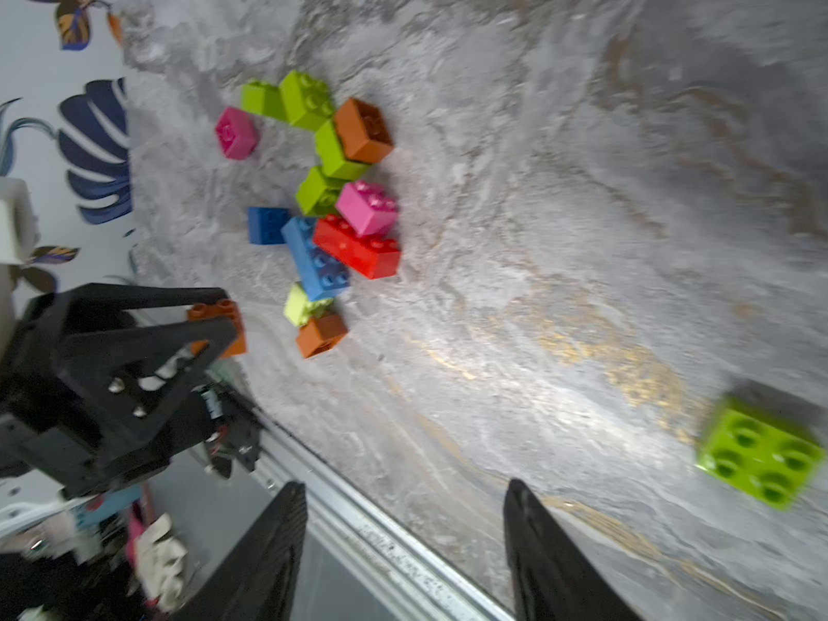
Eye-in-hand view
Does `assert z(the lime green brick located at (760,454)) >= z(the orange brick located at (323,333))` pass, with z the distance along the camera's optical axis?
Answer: No
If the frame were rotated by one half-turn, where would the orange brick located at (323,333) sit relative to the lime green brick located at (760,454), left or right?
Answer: Right
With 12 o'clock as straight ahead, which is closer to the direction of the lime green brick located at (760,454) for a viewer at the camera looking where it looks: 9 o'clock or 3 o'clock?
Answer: 3 o'clock
